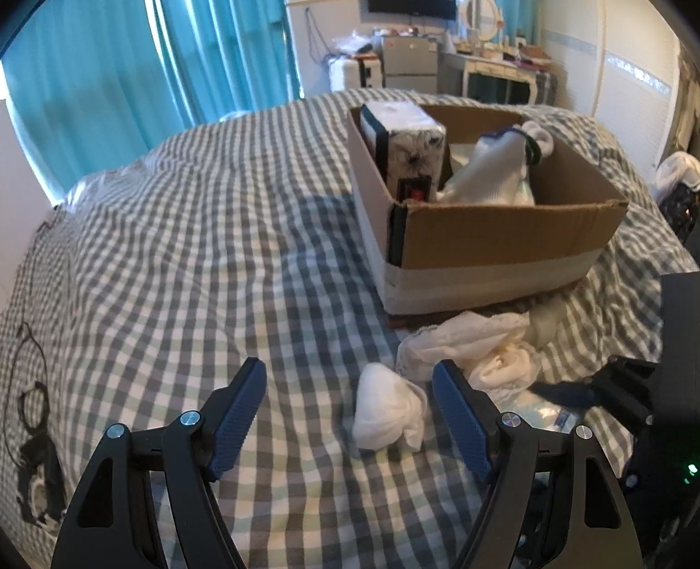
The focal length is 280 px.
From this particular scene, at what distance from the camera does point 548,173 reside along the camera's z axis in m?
0.23

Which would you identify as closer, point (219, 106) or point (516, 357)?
point (516, 357)

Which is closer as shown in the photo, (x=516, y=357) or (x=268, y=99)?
(x=516, y=357)

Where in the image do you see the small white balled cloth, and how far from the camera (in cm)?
[387,414], 14.9 cm

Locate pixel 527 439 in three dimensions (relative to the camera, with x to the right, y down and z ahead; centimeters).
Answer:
(5.2, 4.5, 6.0)

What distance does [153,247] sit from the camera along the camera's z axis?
0.757 ft

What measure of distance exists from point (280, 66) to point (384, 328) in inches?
87.93

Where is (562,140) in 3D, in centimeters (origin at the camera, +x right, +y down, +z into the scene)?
(21.9, -15.0, 19.6)

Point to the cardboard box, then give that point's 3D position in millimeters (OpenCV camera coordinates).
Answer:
(507, 240), at (90, -25, 139)

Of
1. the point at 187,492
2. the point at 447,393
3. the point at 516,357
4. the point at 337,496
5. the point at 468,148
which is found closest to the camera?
the point at 187,492

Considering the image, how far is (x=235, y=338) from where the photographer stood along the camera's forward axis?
0.662 ft

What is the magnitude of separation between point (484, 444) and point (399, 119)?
0.20 meters

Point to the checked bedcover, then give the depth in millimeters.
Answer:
[169, 258], 231 millimeters

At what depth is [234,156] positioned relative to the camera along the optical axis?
379 mm

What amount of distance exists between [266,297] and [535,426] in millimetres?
224

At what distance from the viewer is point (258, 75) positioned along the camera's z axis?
157.8 cm

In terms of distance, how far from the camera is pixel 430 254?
0.471 feet

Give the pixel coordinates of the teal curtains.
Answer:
(123, 64)

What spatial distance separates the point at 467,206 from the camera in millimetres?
123

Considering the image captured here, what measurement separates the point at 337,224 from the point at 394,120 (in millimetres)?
124

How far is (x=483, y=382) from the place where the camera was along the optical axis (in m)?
0.14
